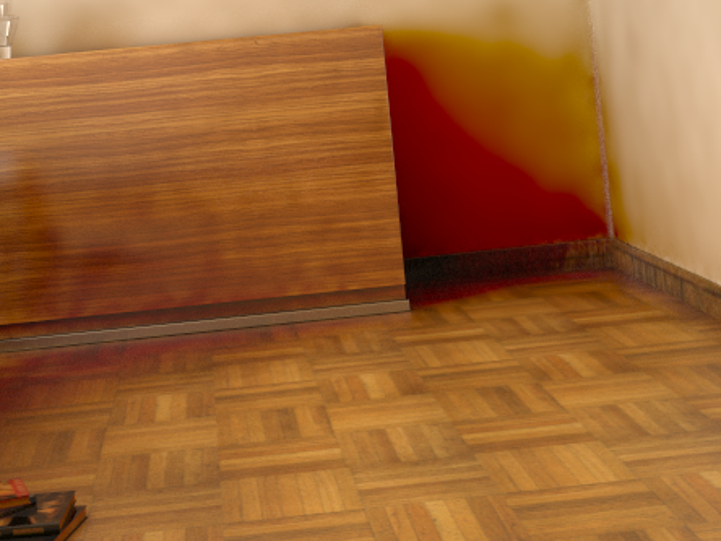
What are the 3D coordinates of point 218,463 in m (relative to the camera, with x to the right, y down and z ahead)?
(-0.30, 0.40, 3.14)

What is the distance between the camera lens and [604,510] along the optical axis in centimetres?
268

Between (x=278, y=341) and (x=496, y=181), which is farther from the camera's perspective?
(x=496, y=181)

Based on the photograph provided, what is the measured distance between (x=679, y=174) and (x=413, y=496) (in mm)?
1821

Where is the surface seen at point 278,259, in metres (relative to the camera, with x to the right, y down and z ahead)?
(-0.25, -0.04, 4.51)

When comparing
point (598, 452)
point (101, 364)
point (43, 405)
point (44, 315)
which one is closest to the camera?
point (598, 452)

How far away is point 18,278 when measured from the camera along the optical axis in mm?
4424

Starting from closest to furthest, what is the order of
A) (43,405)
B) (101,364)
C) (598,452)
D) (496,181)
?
(598,452), (43,405), (101,364), (496,181)

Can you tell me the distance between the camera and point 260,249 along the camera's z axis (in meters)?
4.50

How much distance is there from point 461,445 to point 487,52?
2.12 metres

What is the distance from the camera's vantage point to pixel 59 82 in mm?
4346

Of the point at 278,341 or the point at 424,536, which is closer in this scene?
the point at 424,536

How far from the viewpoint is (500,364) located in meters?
3.81

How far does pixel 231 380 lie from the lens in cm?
386

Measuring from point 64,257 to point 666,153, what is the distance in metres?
1.86

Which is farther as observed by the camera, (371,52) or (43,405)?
(371,52)

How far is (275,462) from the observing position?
10.2 feet

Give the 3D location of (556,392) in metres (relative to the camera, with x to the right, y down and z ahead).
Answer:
(0.45, 0.28, 3.50)

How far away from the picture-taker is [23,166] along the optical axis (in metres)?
4.38

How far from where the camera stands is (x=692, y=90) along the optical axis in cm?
408

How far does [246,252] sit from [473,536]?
6.67ft

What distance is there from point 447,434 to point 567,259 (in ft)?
6.41

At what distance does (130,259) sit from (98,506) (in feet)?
5.33
